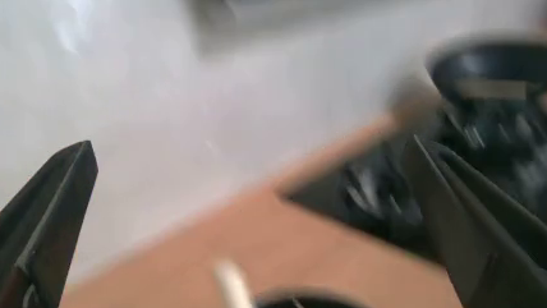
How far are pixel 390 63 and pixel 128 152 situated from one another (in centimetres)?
83.0

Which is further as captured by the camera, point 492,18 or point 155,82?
point 492,18

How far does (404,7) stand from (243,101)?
60.9cm

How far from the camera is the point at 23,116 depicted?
0.538m

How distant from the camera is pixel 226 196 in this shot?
2.836 ft

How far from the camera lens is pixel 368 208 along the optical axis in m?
0.832

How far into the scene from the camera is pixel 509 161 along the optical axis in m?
0.900

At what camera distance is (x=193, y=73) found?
0.728 meters

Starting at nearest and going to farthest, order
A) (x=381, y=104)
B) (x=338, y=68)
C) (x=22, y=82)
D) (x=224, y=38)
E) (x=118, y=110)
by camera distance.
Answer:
(x=22, y=82) → (x=118, y=110) → (x=224, y=38) → (x=338, y=68) → (x=381, y=104)

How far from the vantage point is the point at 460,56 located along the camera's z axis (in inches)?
45.53

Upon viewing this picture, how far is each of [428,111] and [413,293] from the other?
29.03 inches

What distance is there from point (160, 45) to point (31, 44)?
0.201 m

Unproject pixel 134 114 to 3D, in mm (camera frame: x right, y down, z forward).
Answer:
(-228, -65, 661)

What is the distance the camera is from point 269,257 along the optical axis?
2.373ft

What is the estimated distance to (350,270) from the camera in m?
0.680

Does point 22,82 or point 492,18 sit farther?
point 492,18

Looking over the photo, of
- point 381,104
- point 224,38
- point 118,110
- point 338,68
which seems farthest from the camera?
point 381,104

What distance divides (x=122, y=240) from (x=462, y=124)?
30.48 inches

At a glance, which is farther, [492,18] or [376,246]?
[492,18]

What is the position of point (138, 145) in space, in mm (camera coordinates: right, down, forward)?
(-228, -15, 680)

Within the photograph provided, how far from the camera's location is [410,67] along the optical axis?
1314 millimetres

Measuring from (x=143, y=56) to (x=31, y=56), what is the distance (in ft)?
0.563

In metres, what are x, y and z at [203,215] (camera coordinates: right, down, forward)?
(-0.143, 0.125, 0.828)
